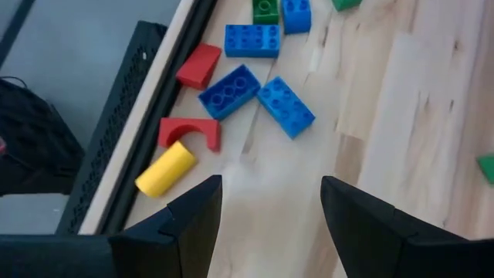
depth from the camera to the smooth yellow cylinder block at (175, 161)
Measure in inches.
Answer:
10.1 inches or so.
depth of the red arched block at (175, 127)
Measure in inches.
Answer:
10.2 inches or so.
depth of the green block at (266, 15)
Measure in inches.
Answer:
11.4 inches or so.
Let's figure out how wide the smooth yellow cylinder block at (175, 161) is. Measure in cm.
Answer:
Maybe 2.9 centimeters.
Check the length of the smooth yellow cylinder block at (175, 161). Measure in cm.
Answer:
Maybe 6.1 centimeters.
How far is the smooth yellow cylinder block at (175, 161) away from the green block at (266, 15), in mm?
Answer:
About 195 millimeters.
